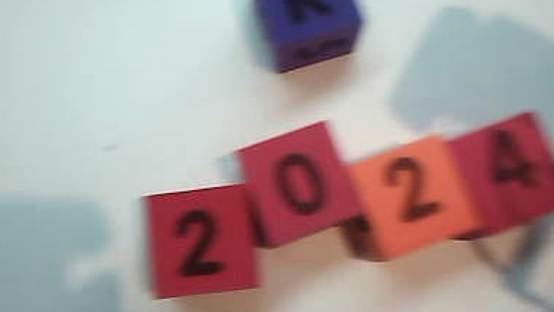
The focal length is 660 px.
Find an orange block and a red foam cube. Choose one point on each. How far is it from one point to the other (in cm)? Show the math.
Orange block: at (416, 200), depth ≈ 32.6 cm
Red foam cube: at (506, 163), depth ≈ 33.3 cm
Difference across the image ≈ 5.0 cm
Depth difference = 33.3 - 32.6 = 0.7 cm
Straight-line distance = sqrt(difference across the image^2 + depth difference^2) = sqrt(5.0^2 + 0.7^2) = 5.0 cm
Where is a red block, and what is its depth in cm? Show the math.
Position in the image: (200, 228)
Edge pixels: (151, 246), (253, 235)
Size in the image = sqrt((253 - 151)^2 + (246 - 235)^2) = 103 px
True size ≈ 5.0 cm
Distance = focal length * true size / size in the image = 660 * 5.0 / 103 = 32.0 cm
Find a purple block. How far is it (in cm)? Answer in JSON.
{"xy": [306, 7], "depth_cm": 35.0}
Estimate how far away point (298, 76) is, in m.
0.393
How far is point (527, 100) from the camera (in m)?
0.393
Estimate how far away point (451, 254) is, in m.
0.370
